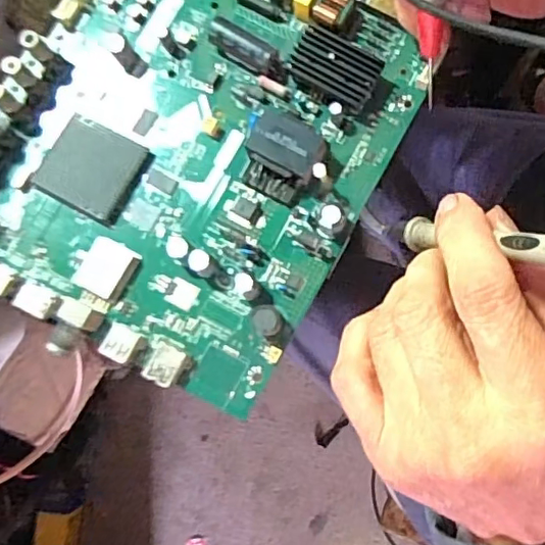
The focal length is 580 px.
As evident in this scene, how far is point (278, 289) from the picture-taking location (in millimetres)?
267

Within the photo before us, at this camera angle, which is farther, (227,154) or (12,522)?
(12,522)

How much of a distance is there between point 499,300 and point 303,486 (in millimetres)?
858

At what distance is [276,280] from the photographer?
0.268 m

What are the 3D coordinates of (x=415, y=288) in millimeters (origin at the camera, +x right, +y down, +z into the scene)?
(49, 6, 193)

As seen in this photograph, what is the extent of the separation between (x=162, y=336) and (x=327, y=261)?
81mm

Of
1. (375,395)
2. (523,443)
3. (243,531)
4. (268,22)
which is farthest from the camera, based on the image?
(243,531)

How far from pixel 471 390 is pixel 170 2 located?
236 mm

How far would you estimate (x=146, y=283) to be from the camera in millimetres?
277

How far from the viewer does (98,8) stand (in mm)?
305

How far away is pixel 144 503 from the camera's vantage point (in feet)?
3.347

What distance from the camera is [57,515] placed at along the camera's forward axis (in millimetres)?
980

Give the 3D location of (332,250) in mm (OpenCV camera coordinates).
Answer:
(29, -10, 267)

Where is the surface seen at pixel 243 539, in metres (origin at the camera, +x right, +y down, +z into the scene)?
(-0.043, 0.439, 0.953)

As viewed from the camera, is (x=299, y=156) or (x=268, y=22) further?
(x=268, y=22)

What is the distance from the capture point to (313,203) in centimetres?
27.3

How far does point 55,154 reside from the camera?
29.1 centimetres

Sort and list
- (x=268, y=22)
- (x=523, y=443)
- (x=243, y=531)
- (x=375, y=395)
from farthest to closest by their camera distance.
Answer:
(x=243, y=531) → (x=268, y=22) → (x=375, y=395) → (x=523, y=443)

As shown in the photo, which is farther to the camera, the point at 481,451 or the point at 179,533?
the point at 179,533

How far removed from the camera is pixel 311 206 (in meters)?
0.273

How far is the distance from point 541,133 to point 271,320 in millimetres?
344

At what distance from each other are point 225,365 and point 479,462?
0.426 feet
